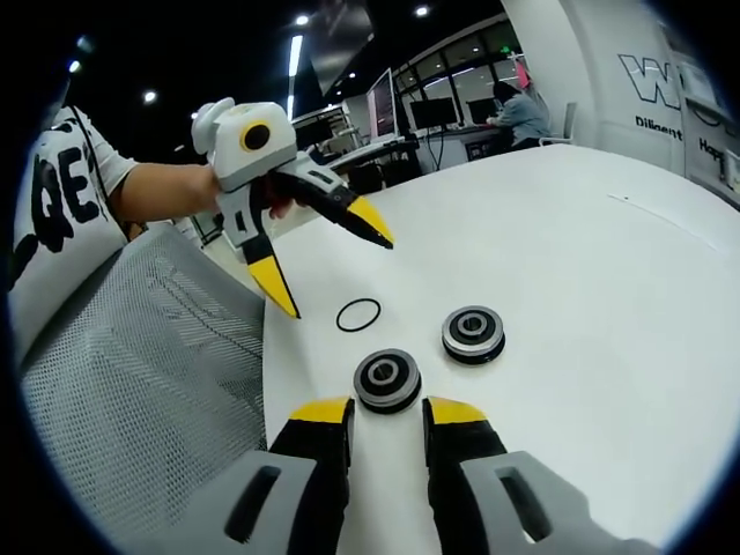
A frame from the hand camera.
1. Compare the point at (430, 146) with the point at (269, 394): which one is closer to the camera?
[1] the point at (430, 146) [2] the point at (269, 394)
2
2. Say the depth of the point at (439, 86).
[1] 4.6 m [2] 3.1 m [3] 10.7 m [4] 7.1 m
2
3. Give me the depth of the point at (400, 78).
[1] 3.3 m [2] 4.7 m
1
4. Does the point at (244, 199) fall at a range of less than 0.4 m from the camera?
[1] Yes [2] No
1
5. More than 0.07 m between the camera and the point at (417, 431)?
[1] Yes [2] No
1
